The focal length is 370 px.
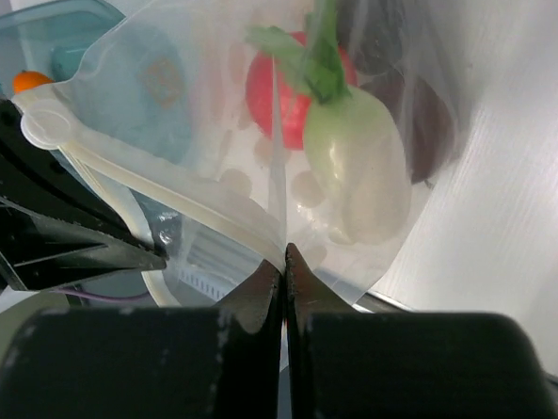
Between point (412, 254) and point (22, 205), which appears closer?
point (22, 205)

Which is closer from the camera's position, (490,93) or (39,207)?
(39,207)

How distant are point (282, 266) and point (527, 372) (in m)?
0.09

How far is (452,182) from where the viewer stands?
327 millimetres

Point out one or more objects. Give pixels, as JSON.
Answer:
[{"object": "red round fruit", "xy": [261, 88]}, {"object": "zipper", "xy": [168, 185]}]

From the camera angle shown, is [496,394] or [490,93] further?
[490,93]

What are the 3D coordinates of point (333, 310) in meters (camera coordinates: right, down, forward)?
(0.012, 0.022, 0.082)

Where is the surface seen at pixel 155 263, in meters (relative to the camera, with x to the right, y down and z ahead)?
(-0.077, 0.033, 0.230)

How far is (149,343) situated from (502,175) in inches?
13.27

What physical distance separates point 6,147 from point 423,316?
0.716 ft

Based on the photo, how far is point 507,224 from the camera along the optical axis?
0.32m

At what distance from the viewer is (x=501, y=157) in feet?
0.98

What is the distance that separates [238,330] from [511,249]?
352 mm

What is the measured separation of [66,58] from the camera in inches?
21.48

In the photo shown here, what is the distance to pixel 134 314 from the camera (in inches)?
1.37

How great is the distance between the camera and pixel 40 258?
0.703 feet

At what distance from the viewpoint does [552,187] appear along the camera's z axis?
287 millimetres

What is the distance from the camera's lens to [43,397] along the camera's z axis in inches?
1.20
